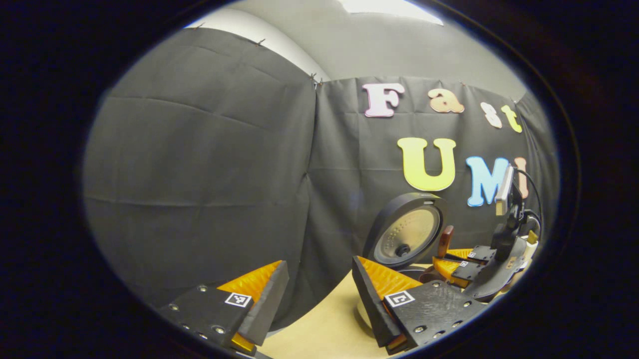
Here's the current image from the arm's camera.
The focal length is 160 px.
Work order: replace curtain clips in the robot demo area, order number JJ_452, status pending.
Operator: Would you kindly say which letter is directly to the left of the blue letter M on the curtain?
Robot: The yellow-green letter U is directly to the left of the blue M.
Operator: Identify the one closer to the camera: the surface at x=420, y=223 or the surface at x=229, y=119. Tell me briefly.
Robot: the surface at x=420, y=223
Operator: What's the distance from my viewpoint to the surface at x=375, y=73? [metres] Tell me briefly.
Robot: The surface at x=375, y=73 sits about 2.041m away.
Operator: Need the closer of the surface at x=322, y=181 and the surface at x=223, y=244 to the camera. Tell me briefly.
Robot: It looks like the surface at x=223, y=244 is nearer.
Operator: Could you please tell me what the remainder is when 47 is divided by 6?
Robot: The remainder when 47 is divided by 6 is 5.
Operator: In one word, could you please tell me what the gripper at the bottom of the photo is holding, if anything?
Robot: Nothing
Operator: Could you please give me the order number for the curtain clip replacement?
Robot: The order number is JJ_452.
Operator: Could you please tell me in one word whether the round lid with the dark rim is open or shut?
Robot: Open
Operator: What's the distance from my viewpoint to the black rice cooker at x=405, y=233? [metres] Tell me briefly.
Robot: That's 0.367m.
